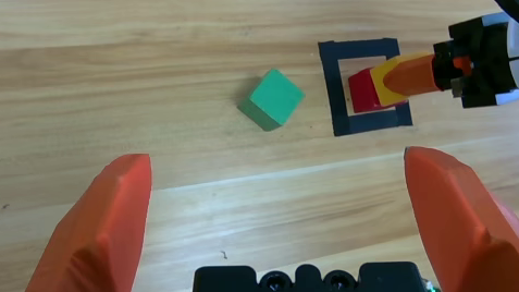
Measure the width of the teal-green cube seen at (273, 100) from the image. 0.052 m.
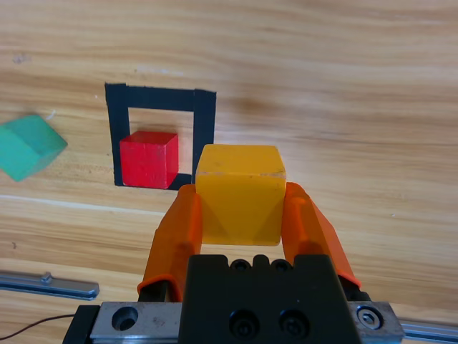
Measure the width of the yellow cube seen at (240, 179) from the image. 0.040 m.
